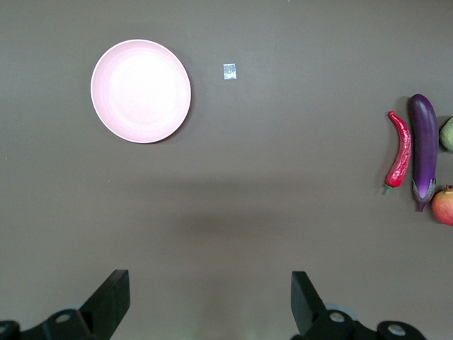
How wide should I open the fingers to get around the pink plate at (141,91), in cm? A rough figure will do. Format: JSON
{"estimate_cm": 20}
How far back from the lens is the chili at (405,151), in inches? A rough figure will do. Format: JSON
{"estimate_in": 22}
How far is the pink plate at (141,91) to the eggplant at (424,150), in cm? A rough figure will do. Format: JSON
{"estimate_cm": 59}
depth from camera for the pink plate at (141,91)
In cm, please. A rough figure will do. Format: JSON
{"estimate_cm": 56}
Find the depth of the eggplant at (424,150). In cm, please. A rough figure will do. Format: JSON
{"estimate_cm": 56}
